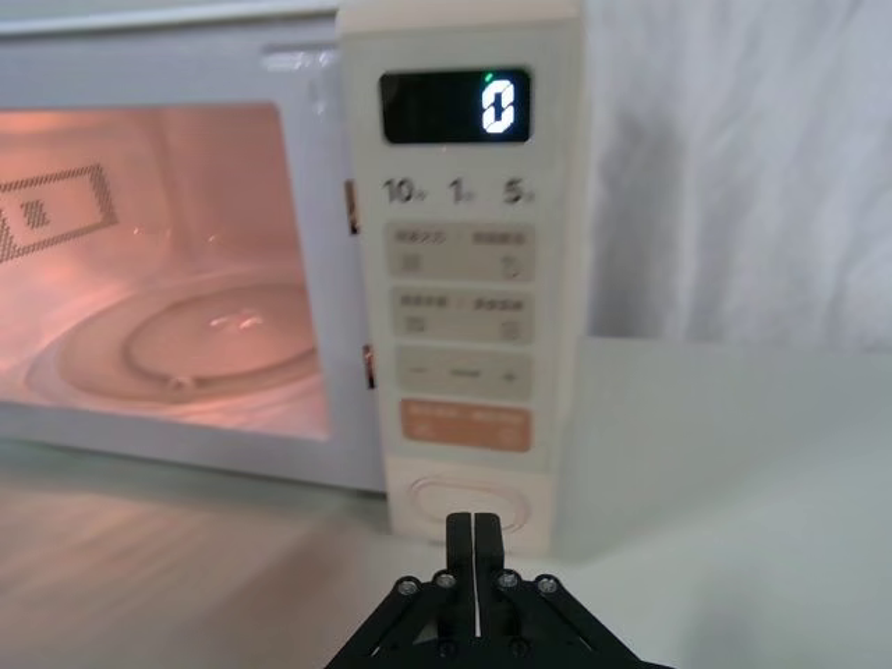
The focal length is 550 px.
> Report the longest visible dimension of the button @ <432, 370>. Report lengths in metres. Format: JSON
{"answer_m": 0.056}
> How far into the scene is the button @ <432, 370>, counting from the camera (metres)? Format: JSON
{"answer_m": 0.231}
